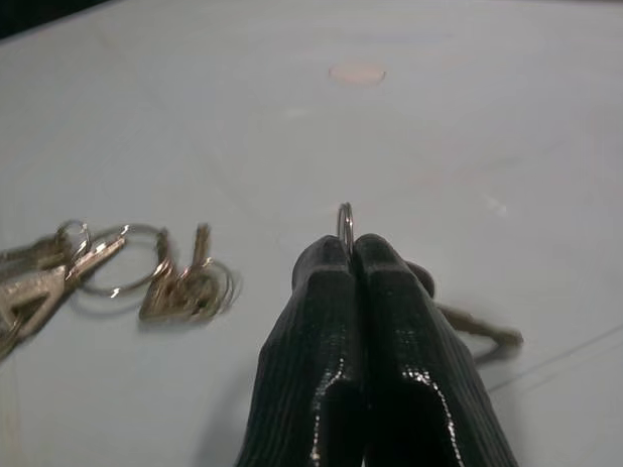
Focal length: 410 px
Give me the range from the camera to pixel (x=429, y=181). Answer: 0.224 meters or so.
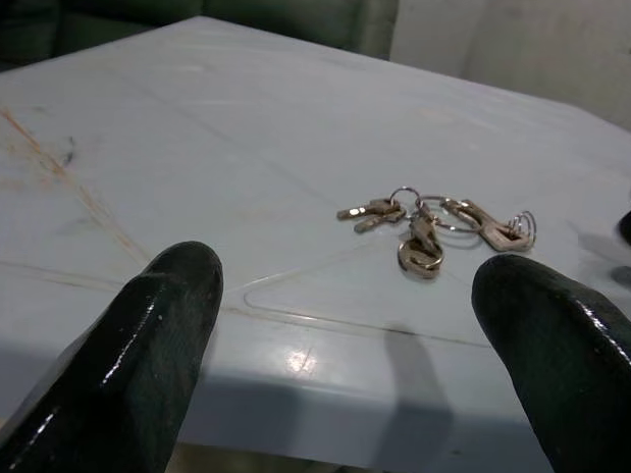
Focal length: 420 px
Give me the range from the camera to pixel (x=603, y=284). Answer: 0.223 meters or so.
